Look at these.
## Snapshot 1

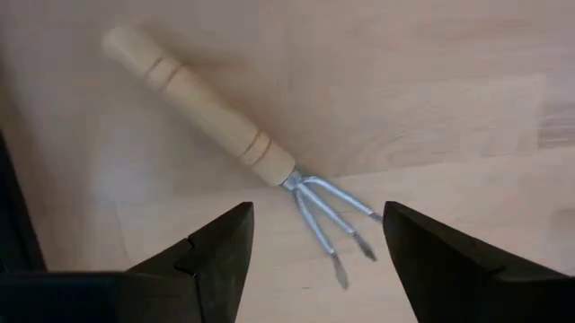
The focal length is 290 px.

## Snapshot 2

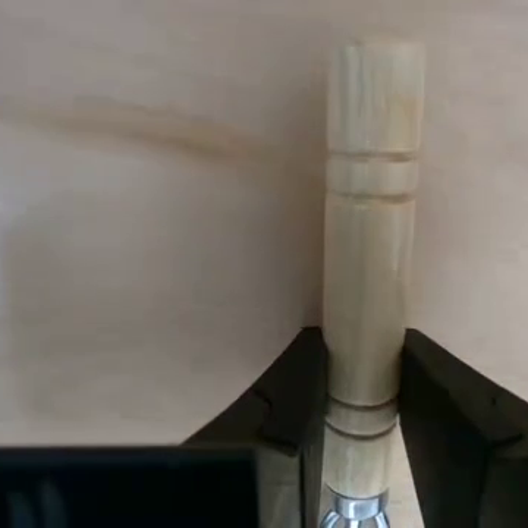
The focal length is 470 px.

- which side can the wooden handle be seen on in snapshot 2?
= right
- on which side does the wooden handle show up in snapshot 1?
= left
